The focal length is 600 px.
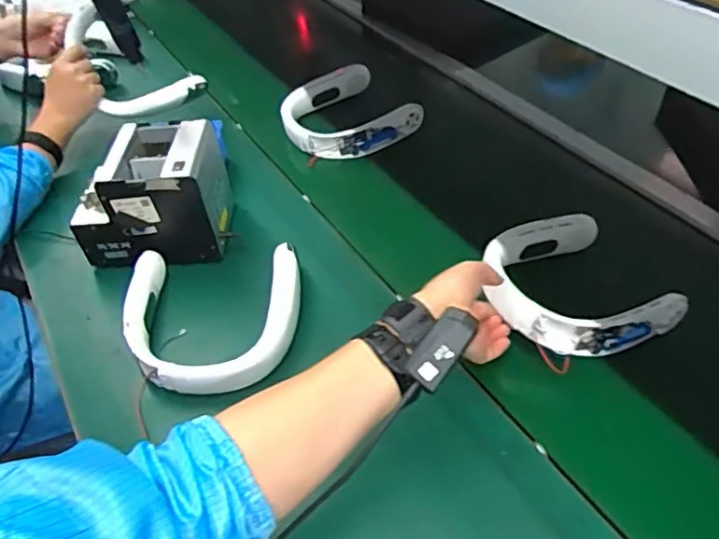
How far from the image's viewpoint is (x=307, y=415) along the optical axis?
48.1cm

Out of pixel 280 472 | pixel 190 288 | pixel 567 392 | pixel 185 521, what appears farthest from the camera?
pixel 190 288

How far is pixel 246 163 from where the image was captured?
38.35 inches

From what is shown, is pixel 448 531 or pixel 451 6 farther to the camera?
pixel 451 6

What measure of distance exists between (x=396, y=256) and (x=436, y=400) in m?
0.41

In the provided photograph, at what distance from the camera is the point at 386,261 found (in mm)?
1024

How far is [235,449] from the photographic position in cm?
44.6

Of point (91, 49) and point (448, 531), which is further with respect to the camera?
point (91, 49)

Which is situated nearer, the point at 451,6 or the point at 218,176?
the point at 218,176

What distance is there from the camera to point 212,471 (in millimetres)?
425

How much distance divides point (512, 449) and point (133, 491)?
0.37 m

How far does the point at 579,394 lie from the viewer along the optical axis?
637 mm

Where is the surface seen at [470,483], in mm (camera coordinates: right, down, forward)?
(109, 211, 589)

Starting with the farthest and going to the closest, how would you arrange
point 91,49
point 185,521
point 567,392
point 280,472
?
point 91,49
point 567,392
point 280,472
point 185,521

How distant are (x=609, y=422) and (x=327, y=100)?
74.4 centimetres

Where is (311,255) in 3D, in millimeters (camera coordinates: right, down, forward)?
(-66, -19, 823)

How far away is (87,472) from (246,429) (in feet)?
0.41

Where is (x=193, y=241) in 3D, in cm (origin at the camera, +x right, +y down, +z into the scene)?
(-22.2, -3.7, 80.1)

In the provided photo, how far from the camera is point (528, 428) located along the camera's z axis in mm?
626

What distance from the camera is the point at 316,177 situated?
1047 mm

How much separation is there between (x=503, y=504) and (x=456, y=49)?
42.08 inches

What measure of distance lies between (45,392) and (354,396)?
727 mm

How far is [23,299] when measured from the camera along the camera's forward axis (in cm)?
105.2
